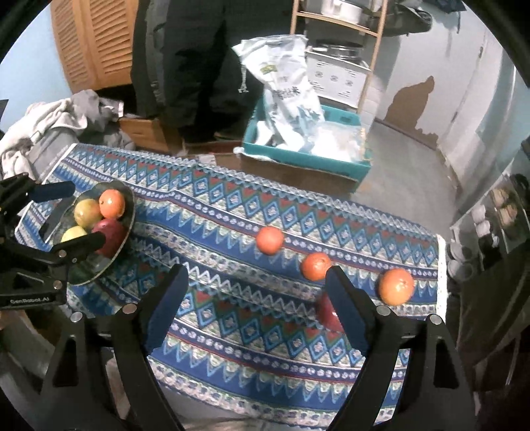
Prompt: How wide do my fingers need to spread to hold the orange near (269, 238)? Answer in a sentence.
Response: From the image, the width of the orange near (269, 238) is estimated at 42 mm.

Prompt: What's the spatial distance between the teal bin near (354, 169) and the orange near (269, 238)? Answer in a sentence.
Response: A straight line from the teal bin near (354, 169) to the orange near (269, 238) would be 332 mm long.

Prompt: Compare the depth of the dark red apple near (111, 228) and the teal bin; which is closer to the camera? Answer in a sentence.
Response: Of the dark red apple near (111, 228) and the teal bin, nearest the camera position is the dark red apple.

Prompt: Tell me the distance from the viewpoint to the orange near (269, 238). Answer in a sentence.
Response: The camera is separated from the orange near (269, 238) by 309 mm.

